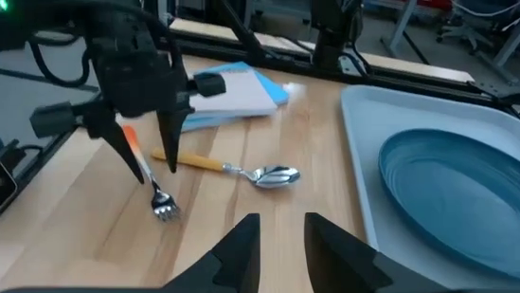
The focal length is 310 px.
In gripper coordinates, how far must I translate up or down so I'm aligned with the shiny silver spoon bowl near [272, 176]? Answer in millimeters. It's 77 mm down in the gripper's frame.
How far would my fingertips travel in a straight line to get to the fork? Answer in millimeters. I'd put it at 238 mm.
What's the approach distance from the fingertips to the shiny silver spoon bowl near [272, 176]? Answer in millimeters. The shiny silver spoon bowl: 247 mm.
